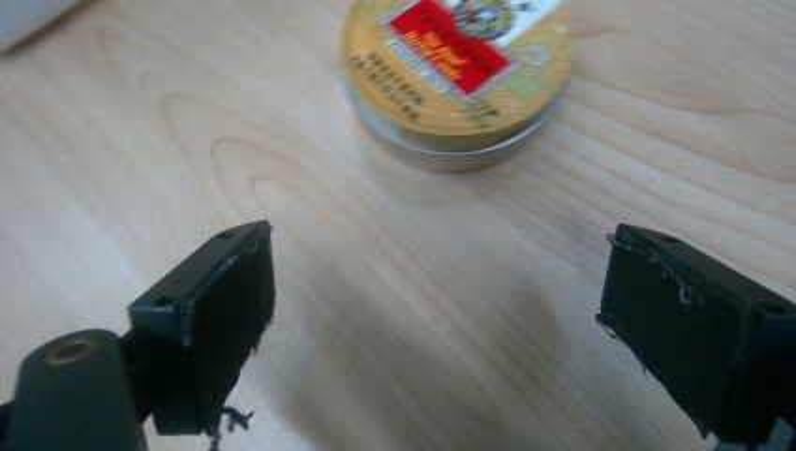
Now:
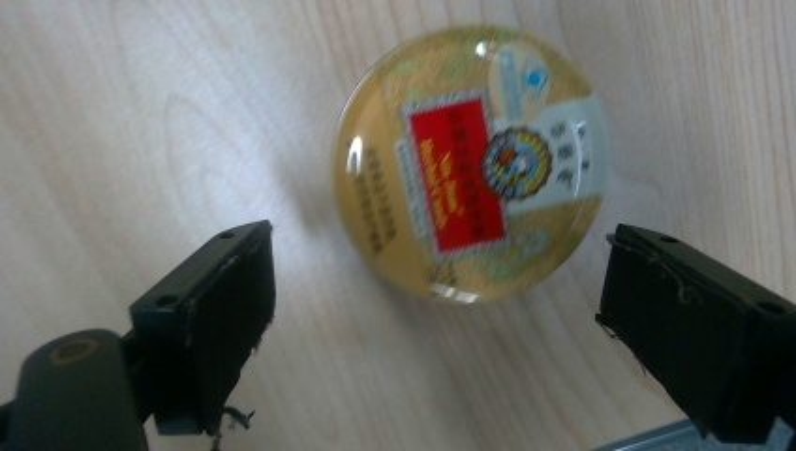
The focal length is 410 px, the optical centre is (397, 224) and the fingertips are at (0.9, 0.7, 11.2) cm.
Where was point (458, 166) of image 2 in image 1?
[442, 36]
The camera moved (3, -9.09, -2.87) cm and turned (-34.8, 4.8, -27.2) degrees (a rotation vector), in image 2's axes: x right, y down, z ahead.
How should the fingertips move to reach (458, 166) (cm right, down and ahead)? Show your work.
Same point in image 1: (442, 36)
Lens distortion: small
Without the rotation = (442, 36) rotated by (34.8, -4.8, 27.2) degrees = (647, -356)
Disparity in y = -356 - 166 = -522 px
Pixels from centre = -356 - 224 = -580 px
Depth = (focal length * move down - pixels from centre * move ahead) / disparity = (410 * (-9.09) - (-580) * (-2.87)) / (-522) = (-3726.9 - 1664.6) / (-522) = -5391.5 / (-522) = 10.3 cm
Right of the camera = (x - centre x) * depth / focal length = (458 - 397) * 10.3 / 410 = 1.5 cm
Down from the camera = (y - centre y) * depth / focal length = (166 - 224) * 10.3 / 410 = -1.5 cm
From the fingertips = (right, down, depth) - fingertips = (1.5, -1.5, 10.3) - (0.9, 0.7, 11.2) = (0.6, -2.2, -0.9) cm
Would the fingertips close on that exact spot? no
